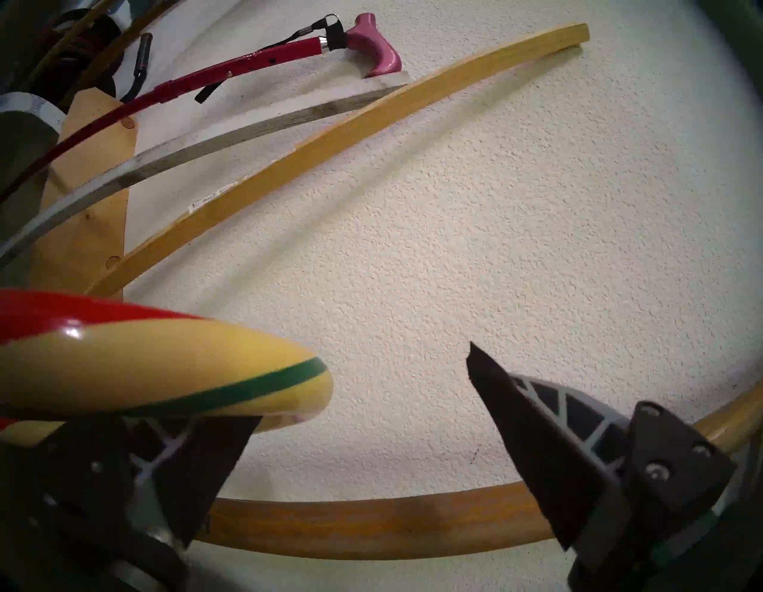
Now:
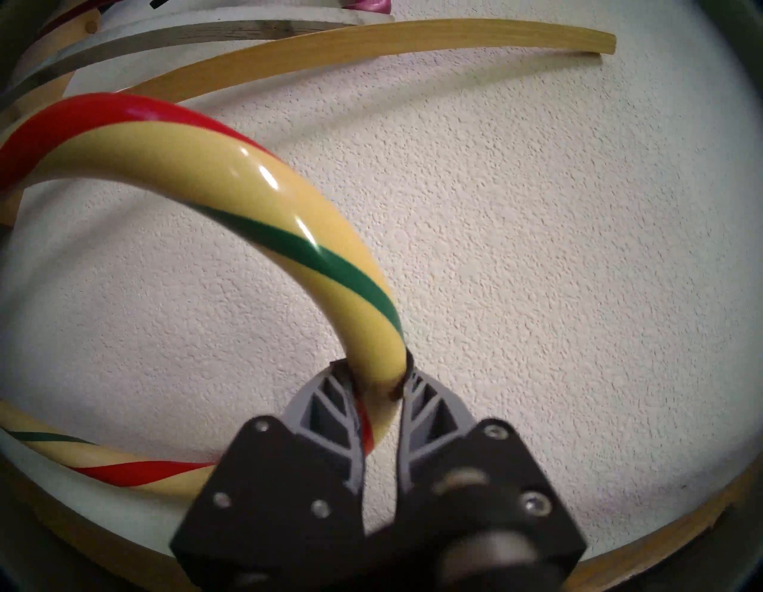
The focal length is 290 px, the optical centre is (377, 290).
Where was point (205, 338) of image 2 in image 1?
[337, 347]
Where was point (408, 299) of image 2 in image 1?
[477, 284]
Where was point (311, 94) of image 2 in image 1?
[363, 152]
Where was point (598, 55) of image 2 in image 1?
[577, 46]
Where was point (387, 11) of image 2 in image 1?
[399, 68]
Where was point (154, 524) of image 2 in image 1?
hidden
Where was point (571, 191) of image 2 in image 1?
[581, 171]
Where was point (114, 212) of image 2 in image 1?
[236, 275]
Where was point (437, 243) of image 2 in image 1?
[488, 239]
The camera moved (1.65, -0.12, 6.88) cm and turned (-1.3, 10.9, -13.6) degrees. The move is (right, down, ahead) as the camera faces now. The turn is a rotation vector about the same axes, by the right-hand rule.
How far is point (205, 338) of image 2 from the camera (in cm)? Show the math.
Match in image 1: (337, 347)
Lens distortion: too large to triangulate
Estimated depth ≈ 17.8 cm
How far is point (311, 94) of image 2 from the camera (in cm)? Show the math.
Match in image 1: (363, 152)
Lens distortion: too large to triangulate
Estimated depth ≈ 20.3 cm
